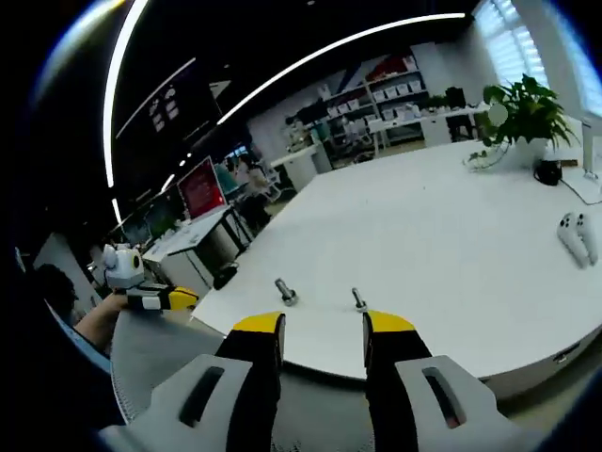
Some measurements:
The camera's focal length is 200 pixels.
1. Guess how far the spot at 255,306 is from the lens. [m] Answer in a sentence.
The spot at 255,306 has a depth from the camera of 0.48 m.
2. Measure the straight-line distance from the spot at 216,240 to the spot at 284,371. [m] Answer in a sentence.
The straight-line distance between the spot at 216,240 and the spot at 284,371 is 2.31 m.
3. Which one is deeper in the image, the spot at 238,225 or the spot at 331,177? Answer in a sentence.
Checking the spot at 331,177 against the spot at 238,225, the farther from the camera turns out to be the spot at 238,225.
